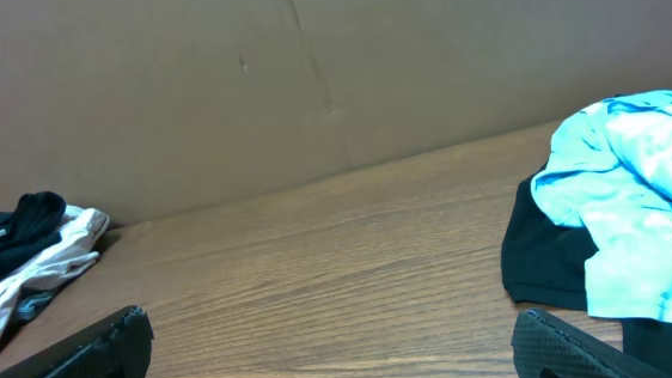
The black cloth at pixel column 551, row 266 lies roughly 285 mm from the fingertips.
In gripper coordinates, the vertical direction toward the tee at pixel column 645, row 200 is down.
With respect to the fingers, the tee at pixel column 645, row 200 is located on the right.
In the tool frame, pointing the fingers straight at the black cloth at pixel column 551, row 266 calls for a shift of 178 mm right and 118 mm down.
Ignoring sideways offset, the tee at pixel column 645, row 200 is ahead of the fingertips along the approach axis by 227 mm.
